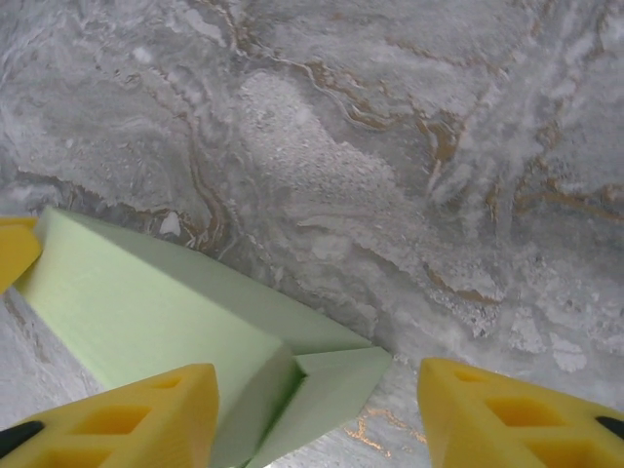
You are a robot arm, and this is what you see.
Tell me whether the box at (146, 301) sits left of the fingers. yes
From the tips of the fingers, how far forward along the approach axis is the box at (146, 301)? 0.044 meters from the fingertips.
